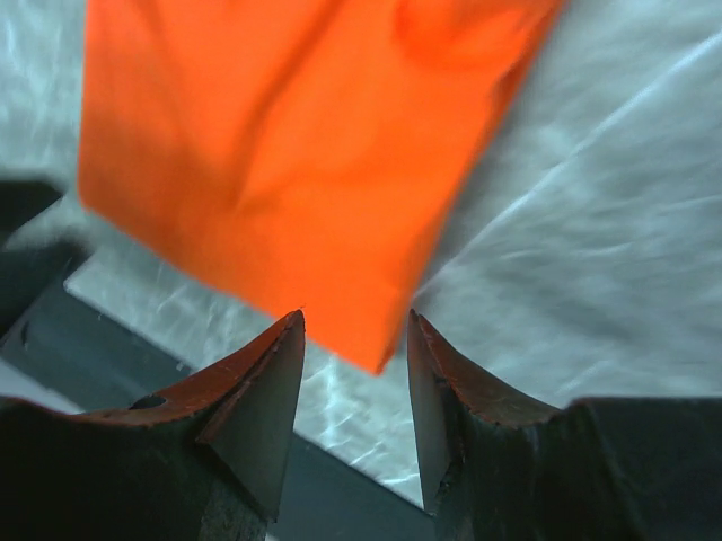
1. Distance of pixel <463, 228> from the lens in inches? Number only.
7.4
2. I'm wondering how far pixel <463, 228> is from pixel <542, 271>. [inches] Number only.
1.4
3. I want to know how far pixel <542, 271> is from the camera. [inches] Number only.
7.1
